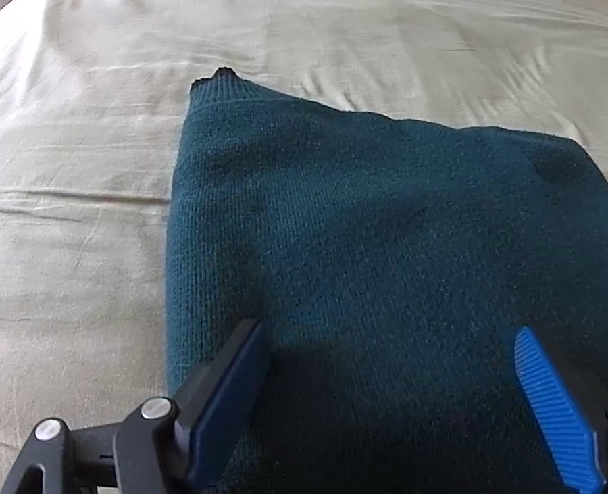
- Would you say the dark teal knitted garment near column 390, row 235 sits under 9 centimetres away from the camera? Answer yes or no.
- No.
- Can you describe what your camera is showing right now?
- A dark teal knitted garment is lying on a pale, wrinkled cloth surface, with a gripper's two blue-padded fingers over it in the foreground.
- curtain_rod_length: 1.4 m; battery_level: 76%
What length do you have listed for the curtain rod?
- The curtain rod is listed as 1.4 m long.
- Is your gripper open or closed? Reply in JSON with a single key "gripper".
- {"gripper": "open"}
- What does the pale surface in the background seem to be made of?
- Wrinkled fabric
